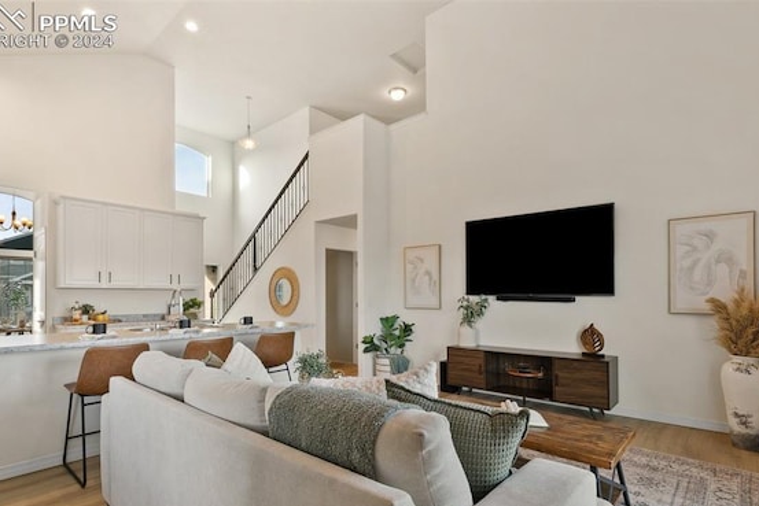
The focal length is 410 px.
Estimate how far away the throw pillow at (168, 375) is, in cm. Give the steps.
Opposite edges: (132, 373), (205, 366)
True span ≈ 35.3 cm
Span in pixels = sqrt((205 - 132)^2 + (373 - 366)^2) = 73 px
Depth = focal length * true span / span in pixels = 410 * 35.3 / 73 = 198.3 cm
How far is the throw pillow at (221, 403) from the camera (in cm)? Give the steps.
Opposite edges: (184, 384), (265, 408)
True span ≈ 32.1 cm
Span in pixels = sqrt((265 - 184)^2 + (408 - 384)^2) = 84 px
Depth = focal length * true span / span in pixels = 410 * 32.1 / 84 = 156.7 cm
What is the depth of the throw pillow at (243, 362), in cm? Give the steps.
Opposite edges: (228, 355), (272, 380)
True span ≈ 27.0 cm
Span in pixels = sqrt((272 - 228)^2 + (380 - 355)^2) = 51 px
Depth = focal length * true span / span in pixels = 410 * 27.0 / 51 = 217.1 cm
